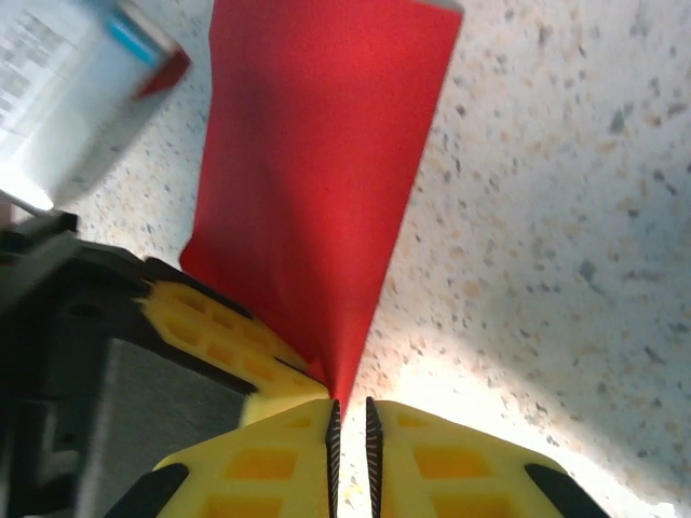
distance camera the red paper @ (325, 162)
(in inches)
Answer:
5.2 in
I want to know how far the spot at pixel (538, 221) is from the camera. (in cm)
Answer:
9.7 cm
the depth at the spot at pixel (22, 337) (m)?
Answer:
0.087 m
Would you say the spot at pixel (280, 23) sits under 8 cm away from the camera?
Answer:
no
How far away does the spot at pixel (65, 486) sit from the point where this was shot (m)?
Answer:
0.106 m
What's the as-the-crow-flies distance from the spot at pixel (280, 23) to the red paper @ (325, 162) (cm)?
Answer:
5.0 cm
